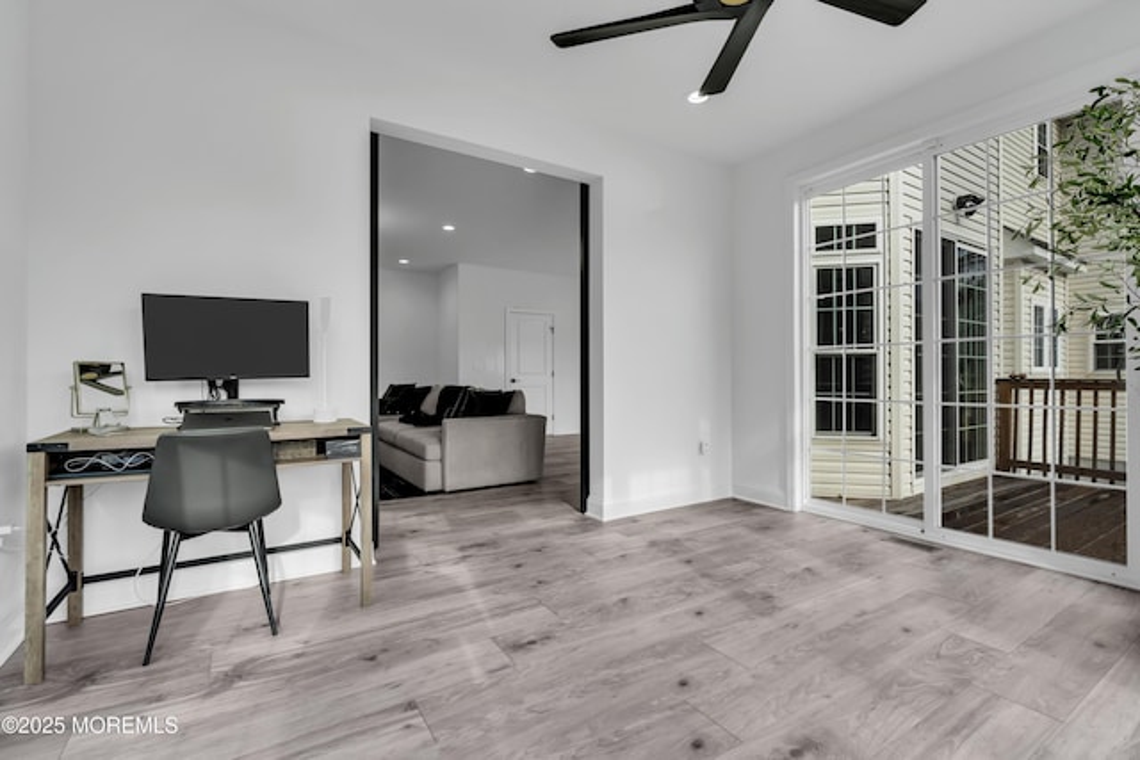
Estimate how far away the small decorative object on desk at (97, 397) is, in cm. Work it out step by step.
Endpoints: (99, 361), (99, 433)
Physical size ≈ 30.0 cm
Size in the image = 433 - 361 = 72 px
Focal length ≈ 530 px
Depth = focal length · physical size / size in the image = 530 · 30.0 / 72 = 220.8 cm
